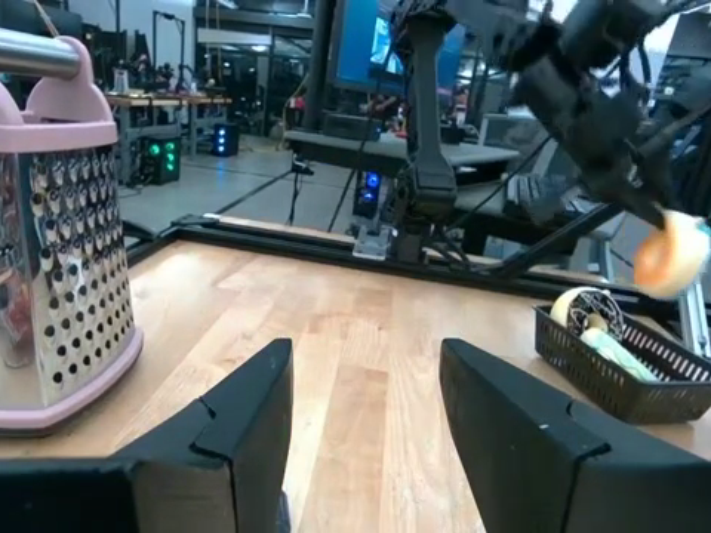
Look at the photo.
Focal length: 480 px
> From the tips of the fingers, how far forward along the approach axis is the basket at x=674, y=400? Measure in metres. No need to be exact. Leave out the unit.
0.26
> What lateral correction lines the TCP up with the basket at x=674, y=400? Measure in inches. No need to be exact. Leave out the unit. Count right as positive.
12
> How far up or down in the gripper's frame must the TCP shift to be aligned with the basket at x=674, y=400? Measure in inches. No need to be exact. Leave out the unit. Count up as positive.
-8
